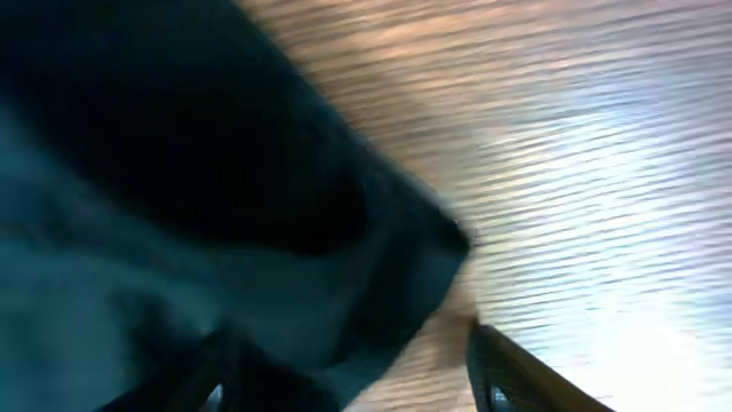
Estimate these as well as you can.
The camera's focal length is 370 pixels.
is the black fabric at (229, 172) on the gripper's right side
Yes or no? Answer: no
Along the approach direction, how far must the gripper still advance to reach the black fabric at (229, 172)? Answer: about 1.4cm
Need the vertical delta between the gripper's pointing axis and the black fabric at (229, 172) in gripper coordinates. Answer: up by 4.1cm
